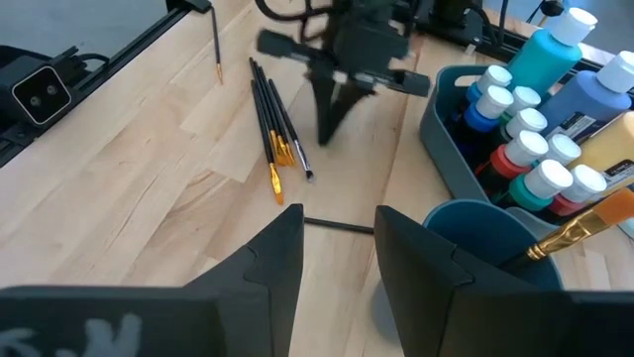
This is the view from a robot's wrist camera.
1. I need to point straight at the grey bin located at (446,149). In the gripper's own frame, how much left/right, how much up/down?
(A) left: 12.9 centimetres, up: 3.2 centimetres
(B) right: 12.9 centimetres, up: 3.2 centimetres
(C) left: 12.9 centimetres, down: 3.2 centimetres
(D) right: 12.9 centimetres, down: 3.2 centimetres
D
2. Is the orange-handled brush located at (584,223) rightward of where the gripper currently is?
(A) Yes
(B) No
A
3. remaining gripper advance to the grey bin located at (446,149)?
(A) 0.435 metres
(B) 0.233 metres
B
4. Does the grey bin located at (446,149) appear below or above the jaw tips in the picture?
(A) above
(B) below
A
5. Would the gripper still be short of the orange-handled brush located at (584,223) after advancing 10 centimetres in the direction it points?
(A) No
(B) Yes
A
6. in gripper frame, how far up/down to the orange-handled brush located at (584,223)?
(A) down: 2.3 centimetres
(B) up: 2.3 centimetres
A
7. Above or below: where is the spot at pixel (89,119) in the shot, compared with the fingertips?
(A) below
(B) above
B
